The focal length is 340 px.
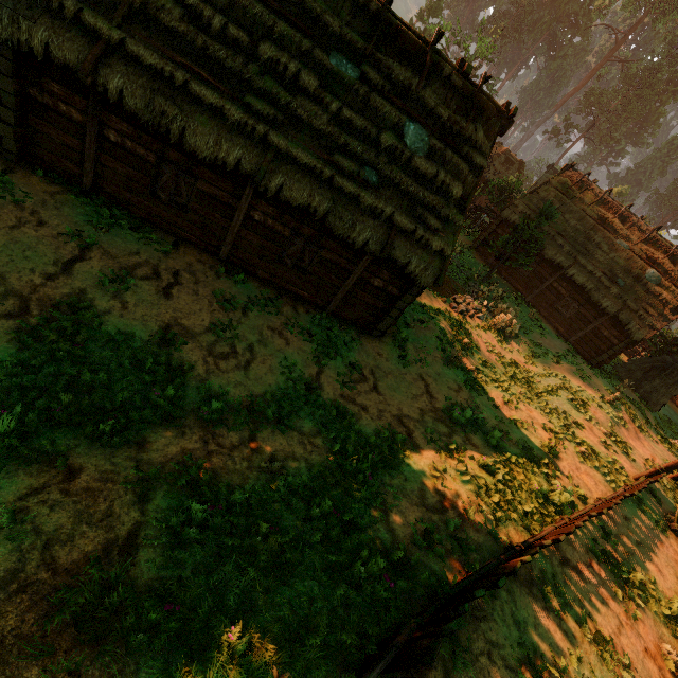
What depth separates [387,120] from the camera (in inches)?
390

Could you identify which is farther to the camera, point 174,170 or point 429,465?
point 174,170

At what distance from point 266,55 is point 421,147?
4.81 meters

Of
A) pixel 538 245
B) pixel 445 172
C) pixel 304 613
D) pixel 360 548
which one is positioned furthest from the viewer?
pixel 538 245

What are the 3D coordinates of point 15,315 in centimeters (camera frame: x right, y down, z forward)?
(-633, -47, 663)

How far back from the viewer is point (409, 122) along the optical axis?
32.7ft

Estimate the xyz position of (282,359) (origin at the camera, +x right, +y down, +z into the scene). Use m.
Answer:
(-1.61, 0.59, 9.63)

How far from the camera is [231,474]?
621 cm

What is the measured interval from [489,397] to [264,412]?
30.2 ft

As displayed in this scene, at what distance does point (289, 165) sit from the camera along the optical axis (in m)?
9.10

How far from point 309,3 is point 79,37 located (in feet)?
18.4

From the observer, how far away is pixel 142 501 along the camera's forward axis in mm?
4891

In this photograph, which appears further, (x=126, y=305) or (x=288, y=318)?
(x=288, y=318)

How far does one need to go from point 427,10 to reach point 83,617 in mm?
65425

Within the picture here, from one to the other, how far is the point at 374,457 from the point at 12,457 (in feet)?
20.8

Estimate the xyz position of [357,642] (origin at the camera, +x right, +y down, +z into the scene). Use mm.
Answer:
(244, 4001, 4469)

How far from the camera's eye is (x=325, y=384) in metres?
9.93

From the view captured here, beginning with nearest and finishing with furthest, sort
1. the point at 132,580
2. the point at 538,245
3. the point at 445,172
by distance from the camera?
the point at 132,580 → the point at 445,172 → the point at 538,245

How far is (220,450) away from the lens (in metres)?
6.72

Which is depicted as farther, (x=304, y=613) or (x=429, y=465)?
(x=429, y=465)

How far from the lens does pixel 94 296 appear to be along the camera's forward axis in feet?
25.6

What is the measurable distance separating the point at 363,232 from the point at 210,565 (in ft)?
28.0

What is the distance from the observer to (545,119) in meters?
63.9
